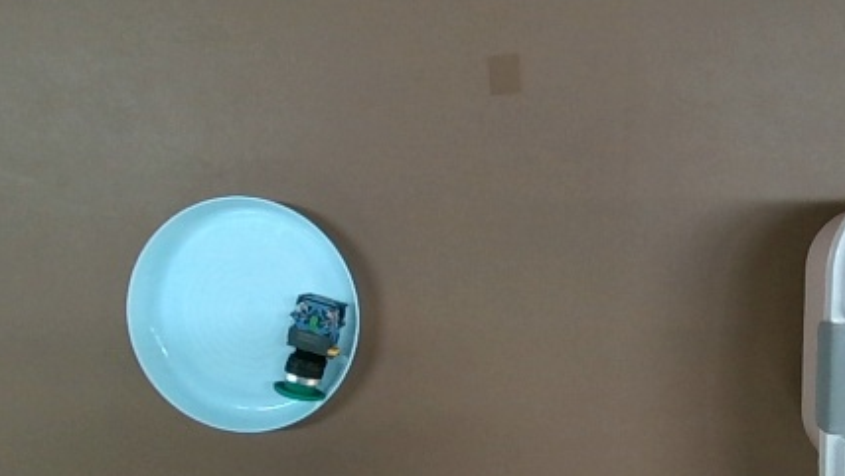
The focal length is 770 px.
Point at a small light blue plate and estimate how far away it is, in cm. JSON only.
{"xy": [222, 277], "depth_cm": 60.4}
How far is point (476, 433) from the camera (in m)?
0.61
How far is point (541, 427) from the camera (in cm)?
60.6
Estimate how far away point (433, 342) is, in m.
0.60
